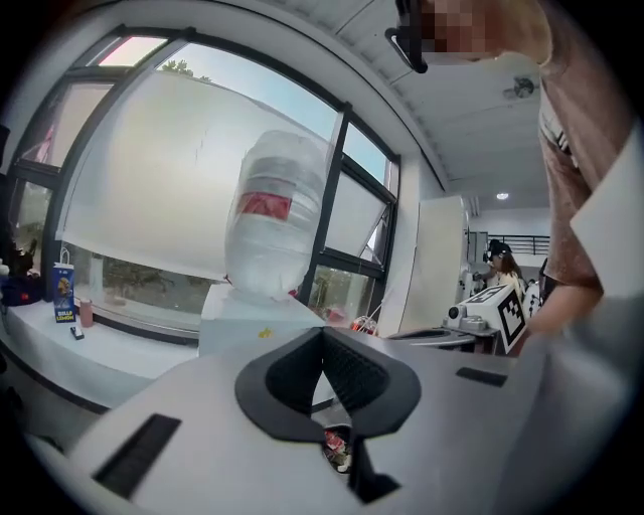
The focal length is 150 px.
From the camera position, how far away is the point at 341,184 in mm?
1219

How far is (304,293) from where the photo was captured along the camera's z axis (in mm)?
958

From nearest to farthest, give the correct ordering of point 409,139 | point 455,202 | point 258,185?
point 258,185 → point 455,202 → point 409,139

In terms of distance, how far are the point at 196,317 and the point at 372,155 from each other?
213.6 centimetres

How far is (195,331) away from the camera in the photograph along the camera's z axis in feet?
2.132

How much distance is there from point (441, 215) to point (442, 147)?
129.2 cm

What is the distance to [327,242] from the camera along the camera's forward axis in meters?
1.160

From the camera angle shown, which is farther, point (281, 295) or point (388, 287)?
point (388, 287)

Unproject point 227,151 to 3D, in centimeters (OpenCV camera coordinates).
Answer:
(-54.6, -60.8, 70.4)

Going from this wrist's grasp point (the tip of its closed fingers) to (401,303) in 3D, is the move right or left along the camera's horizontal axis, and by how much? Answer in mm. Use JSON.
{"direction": "right", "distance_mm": 756}

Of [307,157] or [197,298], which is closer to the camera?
[307,157]

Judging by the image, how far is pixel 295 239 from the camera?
1.214 ft

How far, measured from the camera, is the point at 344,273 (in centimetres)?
137.7

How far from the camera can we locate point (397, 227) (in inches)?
59.74

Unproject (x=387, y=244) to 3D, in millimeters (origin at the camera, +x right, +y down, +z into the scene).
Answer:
(704, -106, 1520)

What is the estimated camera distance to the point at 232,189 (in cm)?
75.0

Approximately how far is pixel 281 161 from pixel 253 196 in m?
0.113

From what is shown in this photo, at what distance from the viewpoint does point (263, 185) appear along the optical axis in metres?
0.333

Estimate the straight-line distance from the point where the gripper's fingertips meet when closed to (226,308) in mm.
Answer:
281

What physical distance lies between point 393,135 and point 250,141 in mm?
1549

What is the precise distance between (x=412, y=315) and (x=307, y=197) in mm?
1378

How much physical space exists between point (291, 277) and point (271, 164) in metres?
0.290

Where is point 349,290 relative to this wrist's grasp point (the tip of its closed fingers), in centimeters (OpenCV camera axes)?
(27.1, 29.3, 134.0)

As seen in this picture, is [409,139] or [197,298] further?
[409,139]

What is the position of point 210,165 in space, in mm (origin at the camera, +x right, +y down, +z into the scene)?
(-616, -501, 665)

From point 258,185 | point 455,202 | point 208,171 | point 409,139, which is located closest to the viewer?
point 258,185

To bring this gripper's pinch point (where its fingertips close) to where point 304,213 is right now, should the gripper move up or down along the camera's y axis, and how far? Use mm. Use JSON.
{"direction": "up", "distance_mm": 160}
